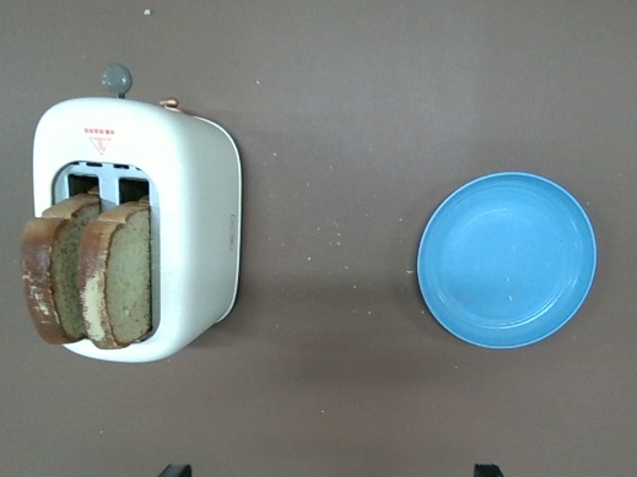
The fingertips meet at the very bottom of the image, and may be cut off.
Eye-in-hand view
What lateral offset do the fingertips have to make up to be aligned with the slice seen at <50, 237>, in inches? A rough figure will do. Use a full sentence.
To be in line with the slice seen at <50, 237>, the fingertips should slide 8 inches left.
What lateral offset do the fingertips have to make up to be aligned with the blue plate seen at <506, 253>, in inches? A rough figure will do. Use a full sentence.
To be in line with the blue plate seen at <506, 253>, the fingertips should slide 7 inches right.
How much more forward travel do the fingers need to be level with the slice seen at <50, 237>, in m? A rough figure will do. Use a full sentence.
The remaining forward travel before the fingers are even with the slice seen at <50, 237> is 0.17 meters.
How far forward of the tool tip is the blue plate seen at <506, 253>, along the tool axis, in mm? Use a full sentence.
To be level with the blue plate seen at <506, 253>, the gripper must still advance 385 millimeters.
